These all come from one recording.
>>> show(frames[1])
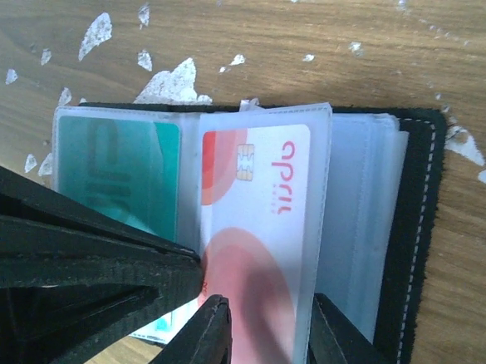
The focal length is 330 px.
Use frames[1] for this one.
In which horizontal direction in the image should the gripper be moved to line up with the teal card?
Left
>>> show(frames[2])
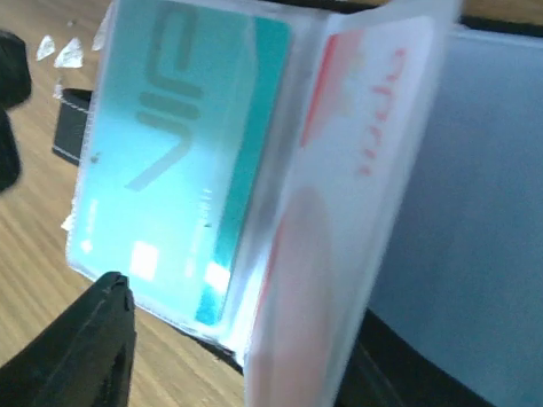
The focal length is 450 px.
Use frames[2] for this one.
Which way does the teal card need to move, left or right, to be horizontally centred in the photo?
Right
